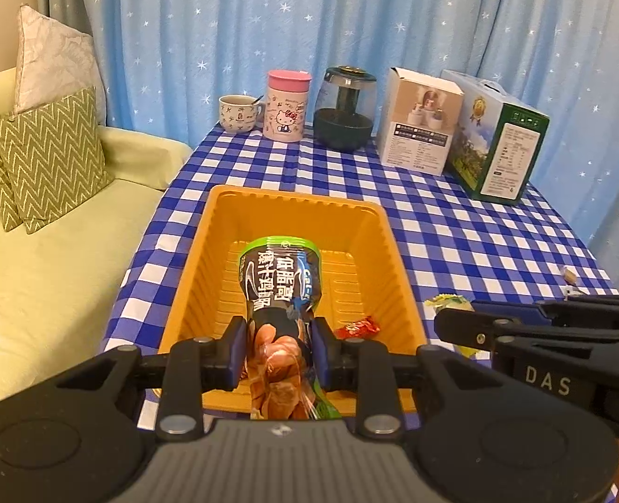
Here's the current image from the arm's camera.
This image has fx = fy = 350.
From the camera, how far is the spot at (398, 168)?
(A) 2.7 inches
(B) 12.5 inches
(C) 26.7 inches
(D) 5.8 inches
(C)
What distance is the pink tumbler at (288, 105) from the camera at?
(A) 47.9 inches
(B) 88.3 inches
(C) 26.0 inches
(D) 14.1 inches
(C)
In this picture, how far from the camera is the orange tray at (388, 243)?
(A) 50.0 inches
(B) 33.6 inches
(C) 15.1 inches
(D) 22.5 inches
(C)
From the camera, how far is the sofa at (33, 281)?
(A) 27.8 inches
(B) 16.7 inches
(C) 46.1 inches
(A)
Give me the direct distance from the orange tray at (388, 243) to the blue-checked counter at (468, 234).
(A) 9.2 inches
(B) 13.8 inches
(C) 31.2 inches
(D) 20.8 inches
(A)
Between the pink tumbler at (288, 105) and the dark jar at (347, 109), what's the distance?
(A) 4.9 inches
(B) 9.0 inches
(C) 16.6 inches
(A)
